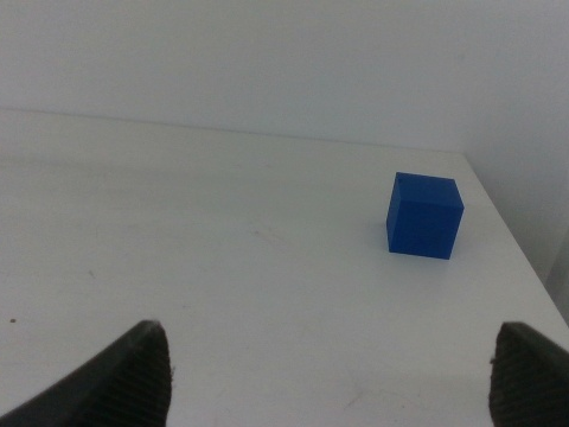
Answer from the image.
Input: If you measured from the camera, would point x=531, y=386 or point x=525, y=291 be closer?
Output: Point x=531, y=386 is closer to the camera.
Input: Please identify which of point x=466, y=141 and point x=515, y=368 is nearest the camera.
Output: Closer: point x=515, y=368
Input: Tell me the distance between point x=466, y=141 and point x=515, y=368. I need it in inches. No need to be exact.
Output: Close to 23 in.
